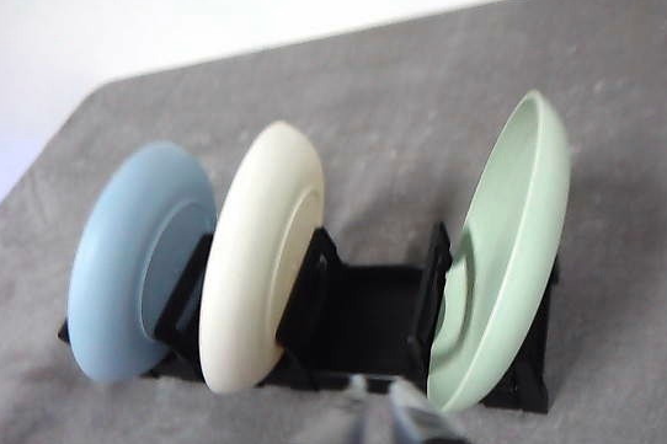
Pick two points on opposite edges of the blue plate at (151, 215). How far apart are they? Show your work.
Real span ≈ 19.1 cm
Edges: (93, 378), (179, 147)
Apparent span = sqrt((179 - 93)^2 + (378 - 147)^2) = 246 px
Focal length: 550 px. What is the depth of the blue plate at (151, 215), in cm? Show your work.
Depth = focal length * real span / apparent span = 550 * 19.1 / 246 = 42.7 cm
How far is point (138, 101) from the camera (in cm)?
88.6
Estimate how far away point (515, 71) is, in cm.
58.6
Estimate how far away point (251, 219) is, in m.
0.313
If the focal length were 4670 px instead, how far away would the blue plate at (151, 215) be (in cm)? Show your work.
Depth = focal length * real span / apparent span = 4670 * 19.1 / 246 = 362.6 cm
